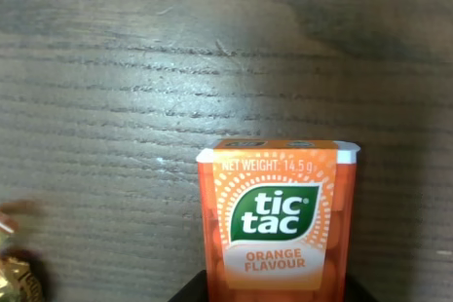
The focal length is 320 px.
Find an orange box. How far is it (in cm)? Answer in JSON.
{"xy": [277, 183], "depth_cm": 7.4}
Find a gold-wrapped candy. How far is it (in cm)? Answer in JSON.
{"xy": [4, 296], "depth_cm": 9.0}
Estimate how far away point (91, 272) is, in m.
0.10
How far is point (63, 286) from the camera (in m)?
0.10
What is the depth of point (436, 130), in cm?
8.3
